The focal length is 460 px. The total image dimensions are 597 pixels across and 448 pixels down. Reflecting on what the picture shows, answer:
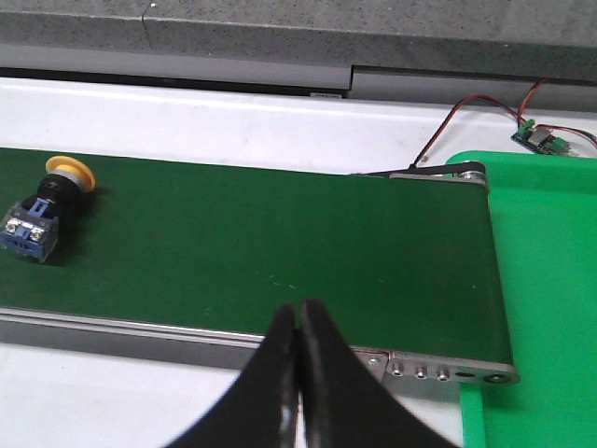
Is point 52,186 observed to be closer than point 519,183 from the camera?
Yes

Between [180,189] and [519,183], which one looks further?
[519,183]

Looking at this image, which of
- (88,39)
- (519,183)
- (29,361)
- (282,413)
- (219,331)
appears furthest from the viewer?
(88,39)

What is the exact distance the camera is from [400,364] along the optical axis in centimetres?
29.2

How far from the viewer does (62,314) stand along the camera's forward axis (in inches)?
12.30

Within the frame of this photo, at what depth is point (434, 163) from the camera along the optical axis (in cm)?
48.1

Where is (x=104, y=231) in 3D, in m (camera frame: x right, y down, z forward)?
(-0.146, 0.014, 0.352)

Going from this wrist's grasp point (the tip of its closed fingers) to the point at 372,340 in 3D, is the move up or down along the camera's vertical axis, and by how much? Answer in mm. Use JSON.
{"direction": "down", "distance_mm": 50}

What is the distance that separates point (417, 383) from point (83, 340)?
0.250 metres

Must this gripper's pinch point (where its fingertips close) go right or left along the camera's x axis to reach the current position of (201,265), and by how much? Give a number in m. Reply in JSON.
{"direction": "left", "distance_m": 0.071}

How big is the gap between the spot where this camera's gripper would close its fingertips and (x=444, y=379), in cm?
21.1

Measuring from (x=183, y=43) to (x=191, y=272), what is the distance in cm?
29.2

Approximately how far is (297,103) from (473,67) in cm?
19.5

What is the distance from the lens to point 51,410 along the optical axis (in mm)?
334

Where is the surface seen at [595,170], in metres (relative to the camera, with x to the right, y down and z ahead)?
(0.280, -0.040, 0.433)

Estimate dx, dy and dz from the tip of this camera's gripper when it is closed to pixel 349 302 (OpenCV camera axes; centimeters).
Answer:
(3.4, 2.9, 19.7)

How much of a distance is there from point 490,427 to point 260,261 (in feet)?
0.645

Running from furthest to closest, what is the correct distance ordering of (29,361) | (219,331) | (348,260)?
(29,361)
(348,260)
(219,331)

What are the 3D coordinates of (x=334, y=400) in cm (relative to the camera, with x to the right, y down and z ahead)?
(0.6, 2.9, 7.1)

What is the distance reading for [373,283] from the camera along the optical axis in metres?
0.322

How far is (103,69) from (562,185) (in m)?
0.528

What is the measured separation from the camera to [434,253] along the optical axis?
1.104ft

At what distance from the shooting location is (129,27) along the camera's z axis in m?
0.501

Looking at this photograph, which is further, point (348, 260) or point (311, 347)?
point (348, 260)

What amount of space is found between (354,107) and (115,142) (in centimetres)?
27.3

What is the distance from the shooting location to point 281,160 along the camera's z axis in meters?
0.489

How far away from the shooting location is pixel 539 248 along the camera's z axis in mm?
412
